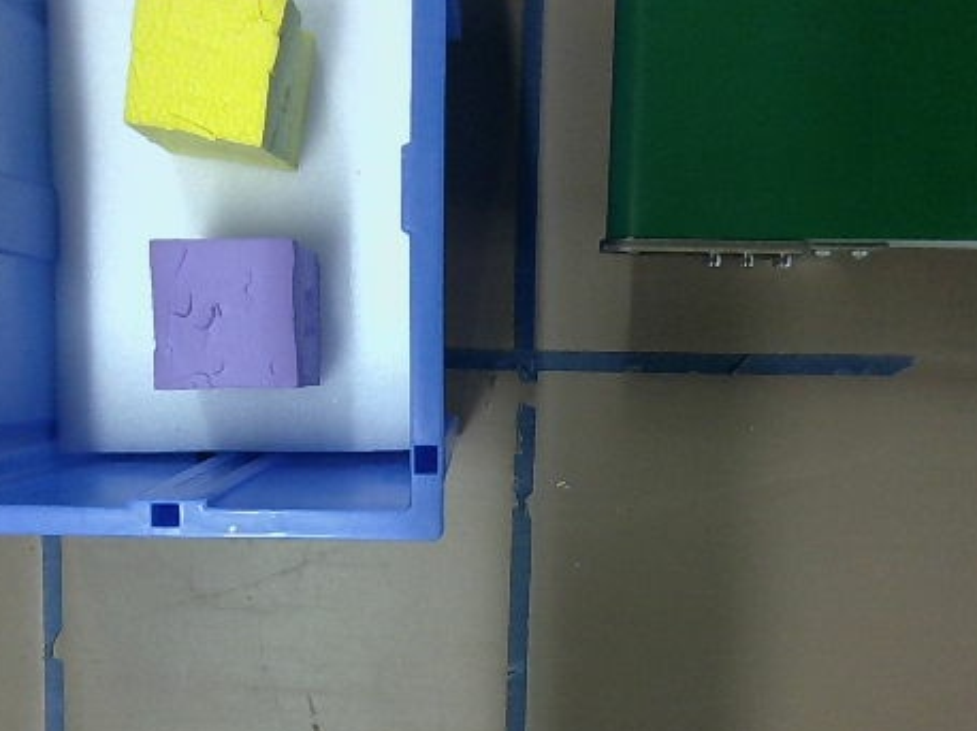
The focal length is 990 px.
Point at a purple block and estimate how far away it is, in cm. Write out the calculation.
Position in the image: (235, 314)
Endpoints: (234, 240), (236, 389)
Span in pixels = sqrt((236 - 234)^2 + (389 - 240)^2) = 149 px
Actual span ≈ 5.9 cm
Distance = focal length * actual span / span in pixels = 990 * 5.9 / 149 = 39.2 cm
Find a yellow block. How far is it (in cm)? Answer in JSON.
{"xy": [214, 65], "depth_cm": 38.3}
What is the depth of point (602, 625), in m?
0.493
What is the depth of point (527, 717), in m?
0.501
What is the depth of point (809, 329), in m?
0.469
